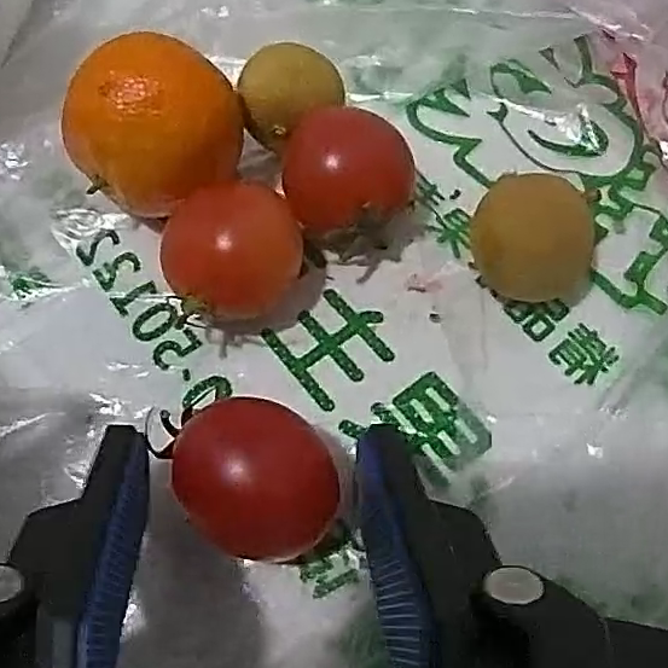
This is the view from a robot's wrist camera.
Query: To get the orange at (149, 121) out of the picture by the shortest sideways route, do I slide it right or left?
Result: left
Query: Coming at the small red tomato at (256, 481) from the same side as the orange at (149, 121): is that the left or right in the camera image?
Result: left
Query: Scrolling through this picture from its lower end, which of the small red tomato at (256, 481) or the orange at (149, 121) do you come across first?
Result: the small red tomato
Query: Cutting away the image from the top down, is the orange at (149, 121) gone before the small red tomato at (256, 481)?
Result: yes
